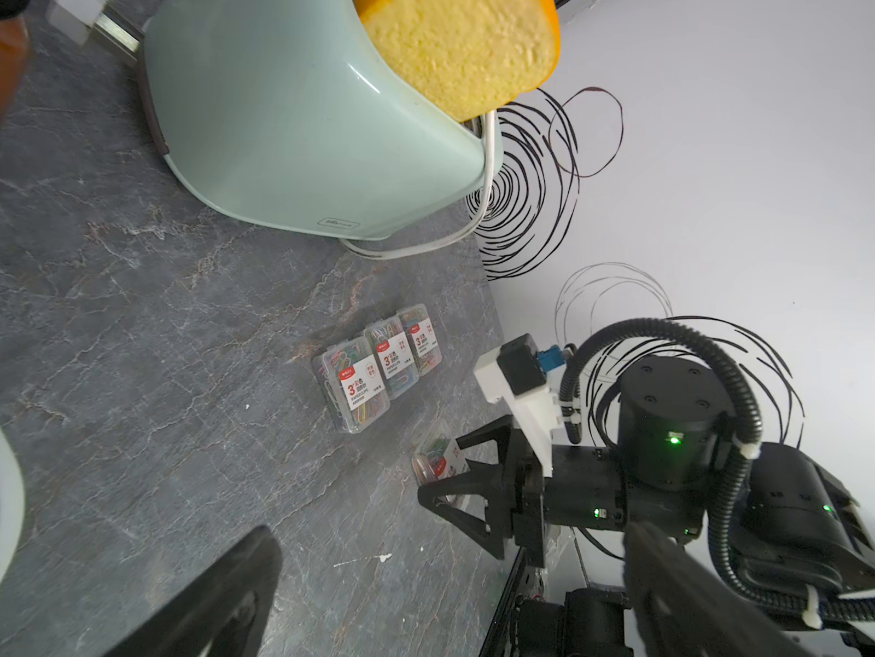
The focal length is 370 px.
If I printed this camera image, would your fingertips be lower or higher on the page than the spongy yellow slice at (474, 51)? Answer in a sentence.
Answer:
The fingertips are lower in the camera image.
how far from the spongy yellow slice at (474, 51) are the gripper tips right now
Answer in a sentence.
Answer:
From the end effector fingertips to the spongy yellow slice at (474, 51) it is 22.5 cm.
